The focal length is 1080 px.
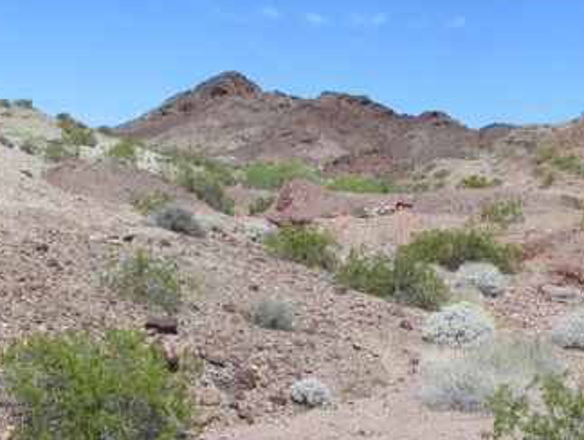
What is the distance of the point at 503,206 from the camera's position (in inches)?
947

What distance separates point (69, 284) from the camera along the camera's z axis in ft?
38.6

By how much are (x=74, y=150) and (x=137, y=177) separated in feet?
18.9

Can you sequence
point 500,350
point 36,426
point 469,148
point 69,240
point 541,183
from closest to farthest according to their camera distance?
point 36,426 → point 500,350 → point 69,240 → point 541,183 → point 469,148

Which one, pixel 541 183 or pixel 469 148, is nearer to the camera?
pixel 541 183

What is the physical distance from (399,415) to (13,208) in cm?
709

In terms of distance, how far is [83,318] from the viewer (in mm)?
10904

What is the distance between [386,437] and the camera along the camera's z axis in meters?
9.26

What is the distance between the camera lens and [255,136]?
7820 cm

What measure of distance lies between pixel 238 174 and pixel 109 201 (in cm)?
2340

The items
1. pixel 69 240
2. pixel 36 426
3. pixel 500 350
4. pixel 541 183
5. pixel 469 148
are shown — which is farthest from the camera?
pixel 469 148

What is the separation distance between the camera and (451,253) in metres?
18.6

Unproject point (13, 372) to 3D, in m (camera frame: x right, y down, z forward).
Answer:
(-2.20, 1.21, 8.69)

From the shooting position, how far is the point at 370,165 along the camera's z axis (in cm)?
6562

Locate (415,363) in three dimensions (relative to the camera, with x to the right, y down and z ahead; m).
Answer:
(1.41, 1.64, 12.35)

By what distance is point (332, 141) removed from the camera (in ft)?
251

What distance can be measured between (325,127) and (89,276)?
220 feet

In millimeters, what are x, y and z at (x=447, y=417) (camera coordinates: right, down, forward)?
(1453, 1837, 10075)

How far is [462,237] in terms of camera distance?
18.8 metres

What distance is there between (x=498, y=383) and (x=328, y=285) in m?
5.04

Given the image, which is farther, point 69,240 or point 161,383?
point 69,240

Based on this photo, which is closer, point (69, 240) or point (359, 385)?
point (359, 385)

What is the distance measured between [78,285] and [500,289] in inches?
299
